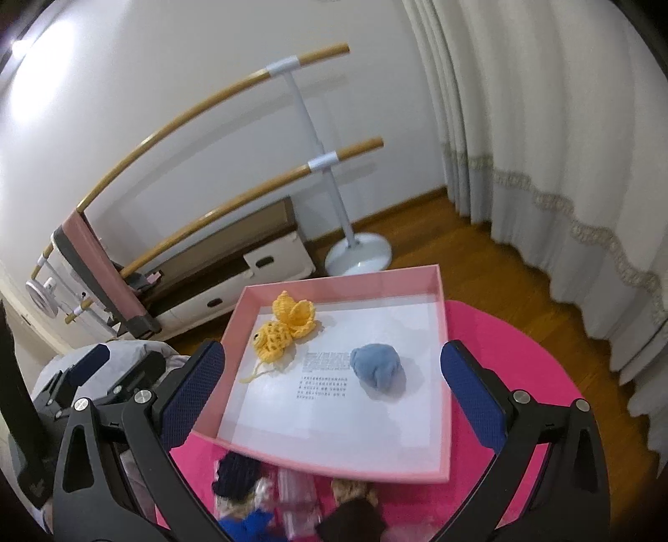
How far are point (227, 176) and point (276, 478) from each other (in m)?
1.479

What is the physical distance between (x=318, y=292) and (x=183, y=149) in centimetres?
132.5

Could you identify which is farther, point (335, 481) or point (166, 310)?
point (166, 310)

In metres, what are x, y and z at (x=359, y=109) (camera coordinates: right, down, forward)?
(0.166, -0.950, 1.325)

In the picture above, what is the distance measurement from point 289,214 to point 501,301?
119.3cm

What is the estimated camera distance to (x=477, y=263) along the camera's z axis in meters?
1.269

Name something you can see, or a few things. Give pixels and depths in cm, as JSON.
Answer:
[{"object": "pink box", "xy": [446, 431], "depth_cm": 20.2}]

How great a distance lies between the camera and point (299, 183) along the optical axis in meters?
1.507

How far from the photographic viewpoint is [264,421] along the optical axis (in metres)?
0.285

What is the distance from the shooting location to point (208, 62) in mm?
907

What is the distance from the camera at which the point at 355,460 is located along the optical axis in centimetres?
22.1

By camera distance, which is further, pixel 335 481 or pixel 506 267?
pixel 506 267

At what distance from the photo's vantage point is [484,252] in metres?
1.302

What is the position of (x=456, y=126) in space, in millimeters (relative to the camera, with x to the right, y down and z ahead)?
(658, -750, 1098)

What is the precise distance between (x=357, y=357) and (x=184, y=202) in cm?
151.3

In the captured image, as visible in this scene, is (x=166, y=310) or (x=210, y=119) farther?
(x=166, y=310)

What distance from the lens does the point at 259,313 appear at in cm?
42.5

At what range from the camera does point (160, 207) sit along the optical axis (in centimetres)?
132.2
